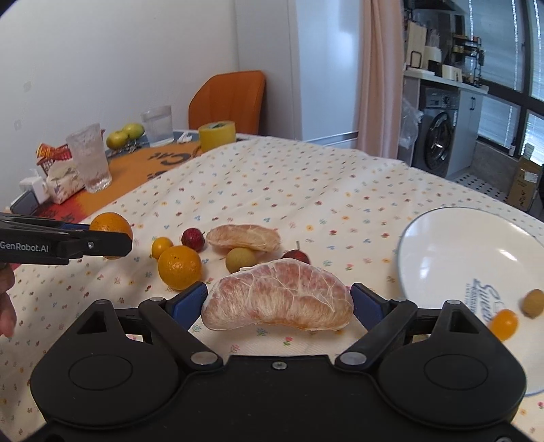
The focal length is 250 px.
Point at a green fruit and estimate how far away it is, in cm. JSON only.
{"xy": [240, 257], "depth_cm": 21.3}
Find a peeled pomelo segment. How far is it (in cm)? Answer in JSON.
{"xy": [289, 292], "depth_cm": 12.9}
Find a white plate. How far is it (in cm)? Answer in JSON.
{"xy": [473, 257], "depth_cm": 20.1}
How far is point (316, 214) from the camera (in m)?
0.284
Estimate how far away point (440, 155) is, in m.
1.553
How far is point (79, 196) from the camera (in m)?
0.403
